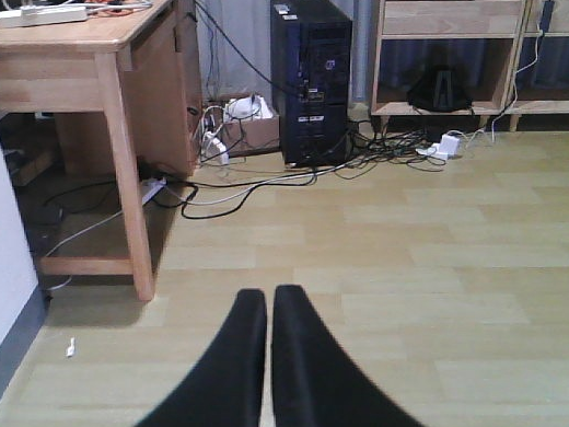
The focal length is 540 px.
Question: how much further is the surface at [422, 309] than the wooden desk at [86, 59] from the cam
Tell me briefly.
Answer: About 0.32 metres further away.

Question: what's the real distance the pale wood shelf at [459, 19] to the black computer tower at [310, 82]
Tell me briefly.
Answer: About 0.73 metres.

Question: Check whether the surface at [262, 65] lies at a greater depth than the black computer tower at [310, 82]. Reply YES or NO.
Answer: YES

Question: Does the surface at [425, 174] appear deeper in the image than the surface at [243, 22]? Reply YES or NO.
Answer: NO

Question: please estimate depth for the pale wood shelf at [459, 19]
Tell me briefly.
Answer: Roughly 2.27 metres from the viewpoint.

Question: The wooden desk at [86, 59] is how far from the surface at [501, 97]? Tell me briefly.
Answer: About 1.94 metres.

Question: Give the 3D distance separating the surface at [352, 134] and the surface at [224, 87]. Tell me briefly.
Answer: It's about 0.72 metres.

